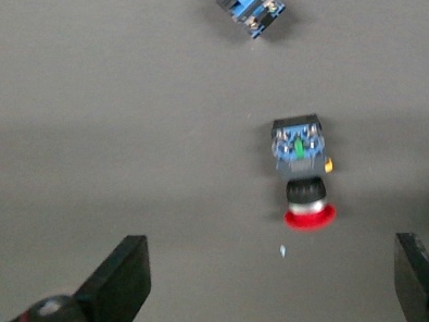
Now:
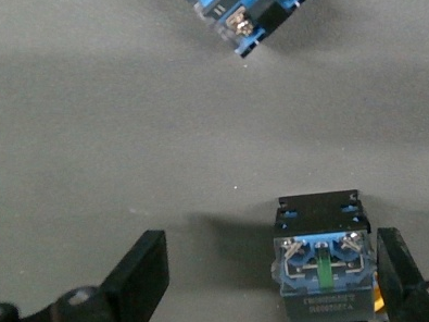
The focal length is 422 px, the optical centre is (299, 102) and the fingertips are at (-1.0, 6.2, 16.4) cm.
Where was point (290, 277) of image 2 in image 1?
[281, 153]
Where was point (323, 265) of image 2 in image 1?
[298, 144]
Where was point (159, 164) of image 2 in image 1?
[208, 104]
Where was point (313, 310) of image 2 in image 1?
[293, 170]
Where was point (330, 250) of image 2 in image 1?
[301, 137]
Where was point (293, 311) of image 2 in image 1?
[283, 171]
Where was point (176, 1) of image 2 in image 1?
[223, 15]
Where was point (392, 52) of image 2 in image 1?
[326, 38]
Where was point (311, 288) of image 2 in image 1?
[292, 158]
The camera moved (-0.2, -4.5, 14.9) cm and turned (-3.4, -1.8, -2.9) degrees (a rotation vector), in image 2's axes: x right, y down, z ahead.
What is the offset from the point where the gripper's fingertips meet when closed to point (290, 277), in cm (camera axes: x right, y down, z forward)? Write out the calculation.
Same point in image 1: (281, 153)
Lens distortion: small
Corrected for the turn = (281, 153) rotated by (3.4, 1.8, 2.9) degrees = (292, 127)
Shift in y = 127 - 277 = -150 px
Pixels from centre = 127 - 102 = 25 px
Depth = (focal length * move down - pixels from centre * move ahead) / shift = (422 * (-4.5) - 25 * 14.9) / (-150) = (-1899 - 372.5) / (-150) = -2271.5 / (-150) = 15.1 cm
Right of the camera = (x - centre x) * depth / focal length = (290 - 299) * 15.1 / 422 = -0.3 cm
Down from the camera = (y - centre y) * depth / focal length = (277 - 102) * 15.1 / 422 = 6.3 cm
Offset = (right, down, depth) - fingertips = (-0.3, 6.3, 15.1) - (-1.0, 6.2, 16.4) = (0.7, 0.1, -1.3) cm
Between the fingers? yes
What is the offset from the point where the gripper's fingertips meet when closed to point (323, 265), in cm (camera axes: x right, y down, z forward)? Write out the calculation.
Same point in image 1: (298, 144)
Lens distortion: small
Corrected for the turn = (298, 144) rotated by (3.4, 1.8, 2.9) degrees = (310, 119)
Shift in y = 119 - 265 = -146 px
Pixels from centre = 119 - 102 = 17 px
Depth = (focal length * move down - pixels from centre * move ahead) / shift = (422 * (-4.5) - 17 * 14.9) / (-146) = (-1899 - 253.3) / (-146) = -2152.3 / (-146) = 14.7 cm
Right of the camera = (x - centre x) * depth / focal length = (323 - 299) * 14.7 / 422 = 0.8 cm
Down from the camera = (y - centre y) * depth / focal length = (265 - 102) * 14.7 / 422 = 5.7 cm
Offset = (right, down, depth) - fingertips = (0.8, 5.7, 14.7) - (-1.0, 6.2, 16.4) = (1.8, -0.5, -1.7) cm
Between the fingers? yes
